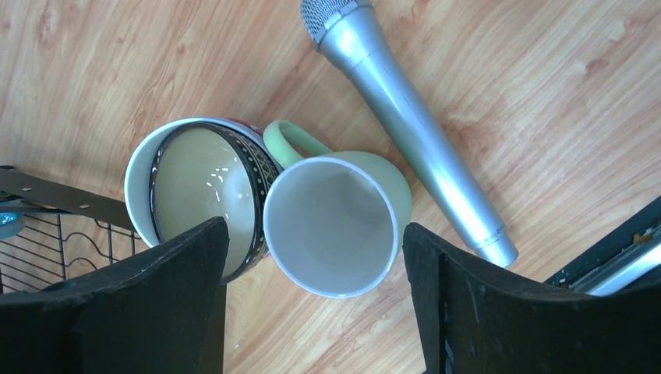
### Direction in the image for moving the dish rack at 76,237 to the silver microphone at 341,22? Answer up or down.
Up

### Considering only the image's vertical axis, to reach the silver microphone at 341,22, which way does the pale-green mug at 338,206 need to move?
Up

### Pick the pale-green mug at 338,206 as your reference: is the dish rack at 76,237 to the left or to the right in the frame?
Left

